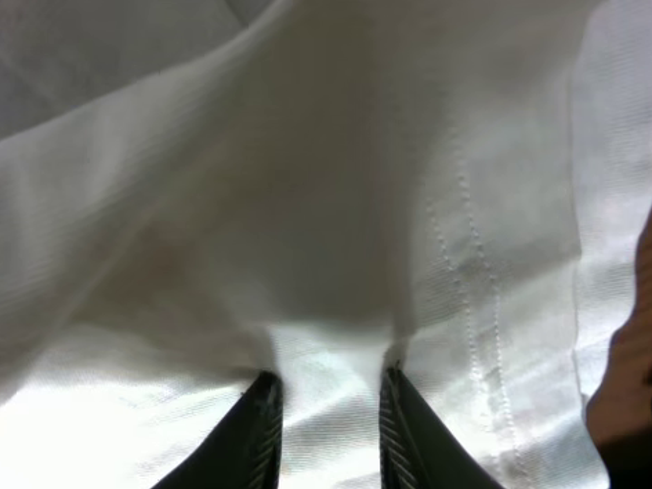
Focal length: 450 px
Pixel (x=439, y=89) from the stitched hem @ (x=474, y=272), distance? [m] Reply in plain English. The segment joining pixel (x=439, y=89) and the stitched hem @ (x=474, y=272) has a length of 0.036 m.
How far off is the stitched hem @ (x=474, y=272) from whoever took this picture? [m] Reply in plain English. From where the picture was taken, the stitched hem @ (x=474, y=272) is about 0.086 m away.
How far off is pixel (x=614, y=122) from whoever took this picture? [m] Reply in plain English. From the look of it, pixel (x=614, y=122) is 0.071 m from the camera.
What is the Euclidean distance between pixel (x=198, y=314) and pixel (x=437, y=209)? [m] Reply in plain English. The distance of pixel (x=198, y=314) from pixel (x=437, y=209) is about 0.049 m.
